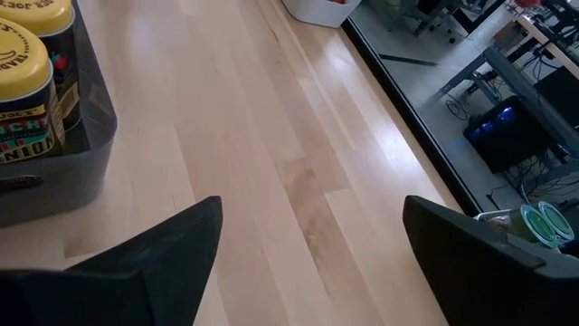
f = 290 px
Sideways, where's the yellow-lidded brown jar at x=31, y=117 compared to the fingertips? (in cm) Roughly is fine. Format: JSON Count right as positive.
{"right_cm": -14}
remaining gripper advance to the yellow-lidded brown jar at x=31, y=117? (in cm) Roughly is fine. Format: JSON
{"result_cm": 5}
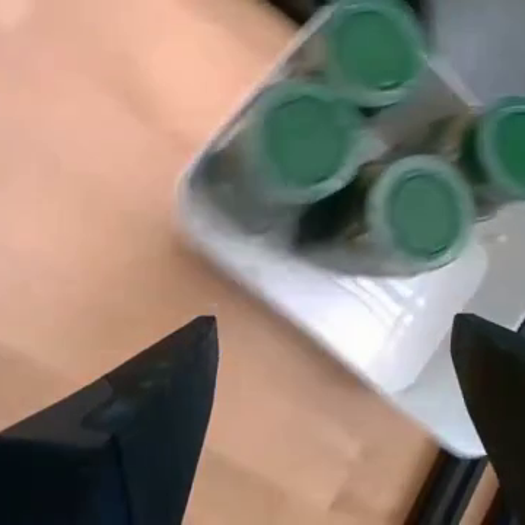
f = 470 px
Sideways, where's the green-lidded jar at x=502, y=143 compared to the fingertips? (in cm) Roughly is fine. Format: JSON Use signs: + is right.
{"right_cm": 8}
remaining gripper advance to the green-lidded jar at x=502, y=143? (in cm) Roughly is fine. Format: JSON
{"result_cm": 10}
